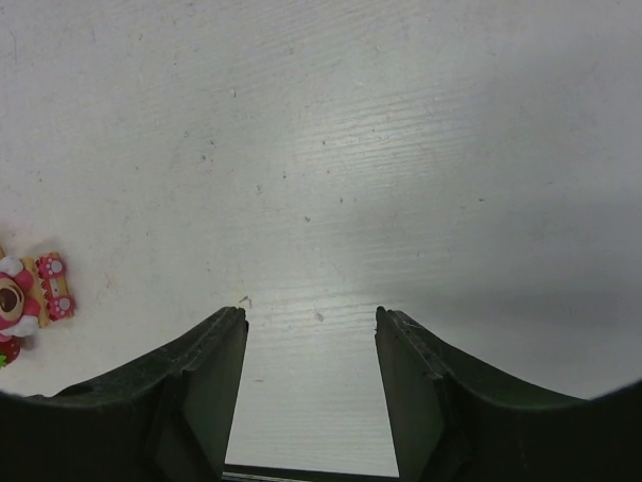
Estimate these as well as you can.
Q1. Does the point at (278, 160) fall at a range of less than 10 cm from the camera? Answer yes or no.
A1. No.

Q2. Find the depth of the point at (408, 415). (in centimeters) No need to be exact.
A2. About 10 cm.

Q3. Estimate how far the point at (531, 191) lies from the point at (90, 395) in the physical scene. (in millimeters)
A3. About 186 mm.

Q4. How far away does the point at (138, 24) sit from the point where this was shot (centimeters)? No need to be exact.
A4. About 24 cm.

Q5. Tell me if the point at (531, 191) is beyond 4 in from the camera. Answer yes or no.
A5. Yes.

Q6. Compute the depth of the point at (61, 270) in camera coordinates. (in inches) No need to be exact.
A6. About 11 in.

